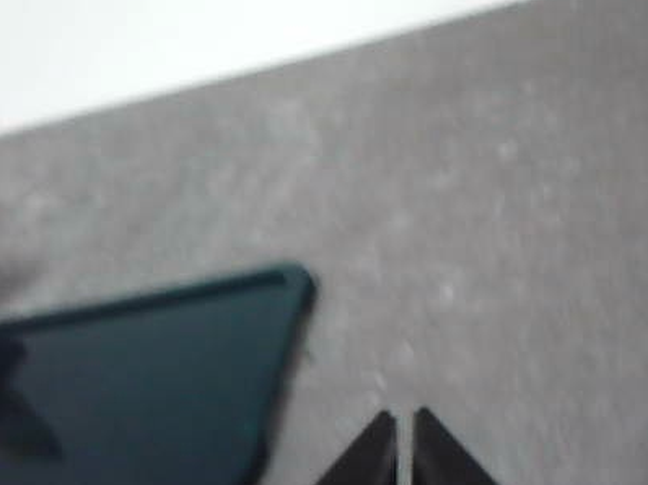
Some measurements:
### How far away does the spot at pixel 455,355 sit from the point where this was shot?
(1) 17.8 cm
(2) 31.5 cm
2

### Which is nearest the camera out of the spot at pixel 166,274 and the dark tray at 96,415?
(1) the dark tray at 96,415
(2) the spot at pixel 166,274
1

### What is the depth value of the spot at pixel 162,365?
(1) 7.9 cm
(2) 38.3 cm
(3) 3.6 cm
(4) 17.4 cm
2

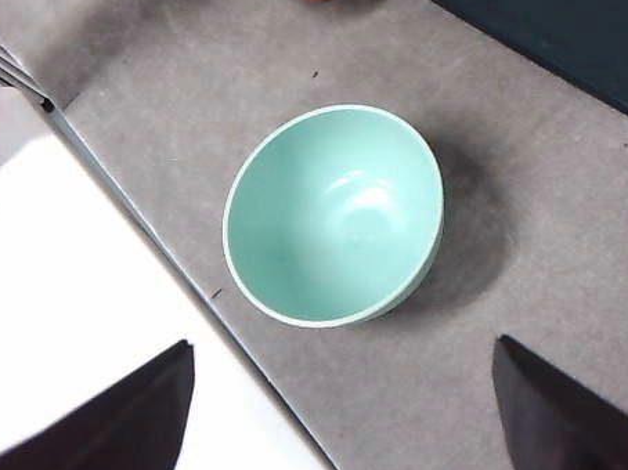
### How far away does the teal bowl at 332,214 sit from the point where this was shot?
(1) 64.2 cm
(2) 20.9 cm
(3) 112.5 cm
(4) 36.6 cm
4

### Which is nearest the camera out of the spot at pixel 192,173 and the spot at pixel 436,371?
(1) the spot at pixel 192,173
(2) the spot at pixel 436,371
2

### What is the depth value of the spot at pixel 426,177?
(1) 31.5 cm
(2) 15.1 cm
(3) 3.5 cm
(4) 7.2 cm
1

